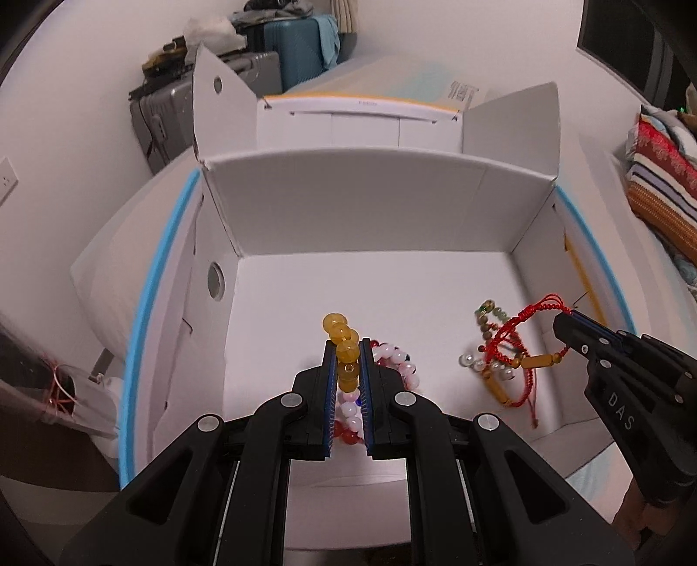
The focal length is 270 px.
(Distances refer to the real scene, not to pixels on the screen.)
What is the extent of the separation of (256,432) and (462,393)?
0.198 meters

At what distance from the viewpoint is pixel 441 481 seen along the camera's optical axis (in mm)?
42

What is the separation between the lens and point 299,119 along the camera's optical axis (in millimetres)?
351

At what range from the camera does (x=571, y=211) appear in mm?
180

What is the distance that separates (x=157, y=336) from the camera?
0.383 ft

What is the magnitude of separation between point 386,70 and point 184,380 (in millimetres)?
1071

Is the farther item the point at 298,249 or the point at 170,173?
the point at 170,173

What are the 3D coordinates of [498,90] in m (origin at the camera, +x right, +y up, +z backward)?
(0.636, 0.824, -0.763)

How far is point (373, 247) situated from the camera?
0.274 metres

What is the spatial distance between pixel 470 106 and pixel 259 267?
2.756ft

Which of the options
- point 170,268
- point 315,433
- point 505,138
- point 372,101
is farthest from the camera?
point 372,101

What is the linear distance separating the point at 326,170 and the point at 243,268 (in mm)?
134

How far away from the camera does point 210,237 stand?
7.85 inches

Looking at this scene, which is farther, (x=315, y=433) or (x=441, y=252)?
(x=441, y=252)

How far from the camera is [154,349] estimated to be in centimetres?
11.3

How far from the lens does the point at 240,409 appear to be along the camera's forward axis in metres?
0.192

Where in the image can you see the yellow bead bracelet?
(342, 335)

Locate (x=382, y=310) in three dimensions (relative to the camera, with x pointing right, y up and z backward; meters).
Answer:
(0.033, -0.022, -0.245)
